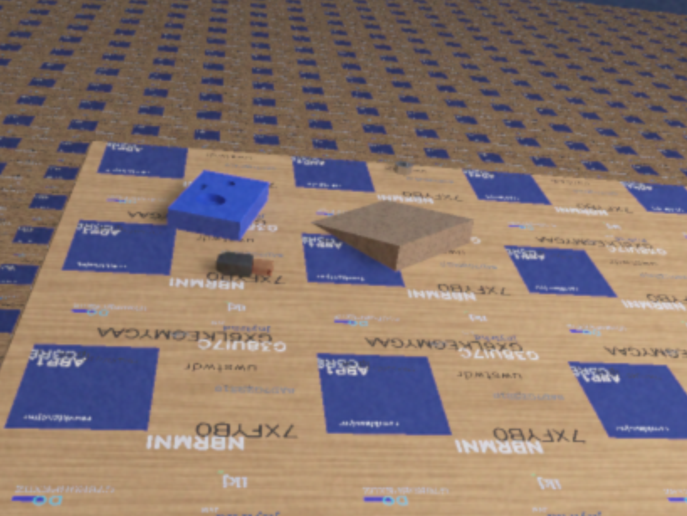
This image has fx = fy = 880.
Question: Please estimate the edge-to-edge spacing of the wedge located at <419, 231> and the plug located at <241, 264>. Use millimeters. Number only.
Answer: 83

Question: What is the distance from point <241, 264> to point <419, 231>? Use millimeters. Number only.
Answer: 154

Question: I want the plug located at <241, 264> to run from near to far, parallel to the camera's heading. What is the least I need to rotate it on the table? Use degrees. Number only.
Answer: 88

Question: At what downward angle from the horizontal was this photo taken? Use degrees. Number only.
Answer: 28

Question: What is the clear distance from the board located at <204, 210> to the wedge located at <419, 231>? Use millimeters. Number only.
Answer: 45

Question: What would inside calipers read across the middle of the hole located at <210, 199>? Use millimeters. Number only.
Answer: 24

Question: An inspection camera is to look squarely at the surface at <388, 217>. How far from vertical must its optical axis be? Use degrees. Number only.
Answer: 13

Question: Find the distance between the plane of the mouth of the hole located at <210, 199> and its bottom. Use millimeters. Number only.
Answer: 7

